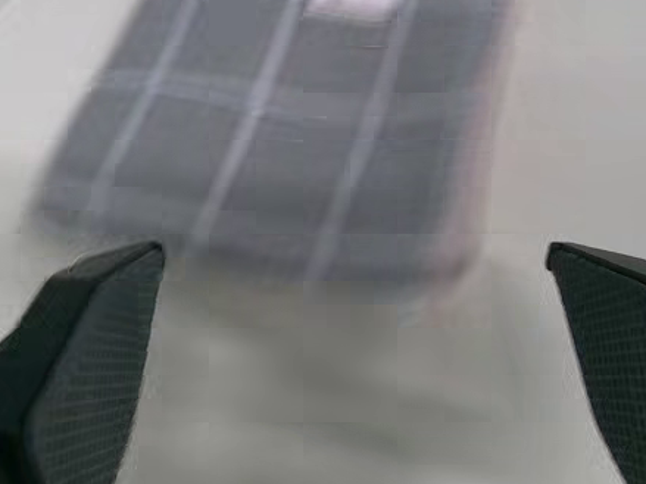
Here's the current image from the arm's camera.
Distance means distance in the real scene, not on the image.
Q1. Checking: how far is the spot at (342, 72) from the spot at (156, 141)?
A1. 5.7cm or so.

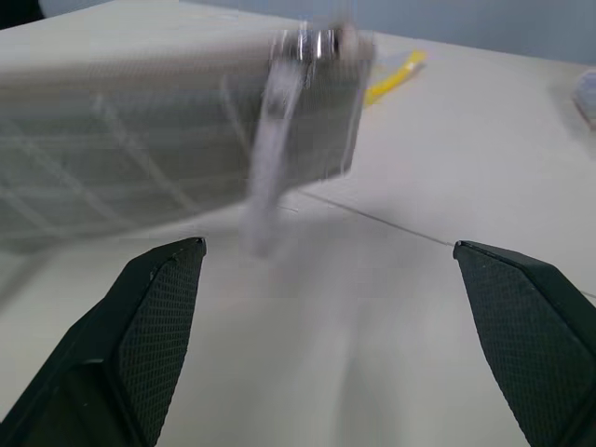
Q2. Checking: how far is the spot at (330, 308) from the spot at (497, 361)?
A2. 12.2cm or so.

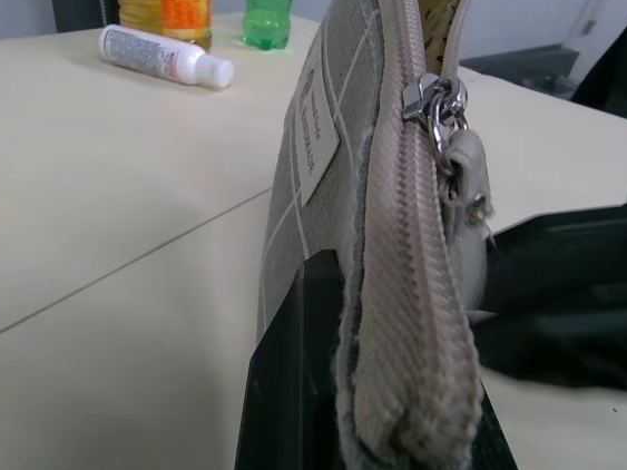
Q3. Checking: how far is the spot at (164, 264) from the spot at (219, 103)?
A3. 23.1cm or so.

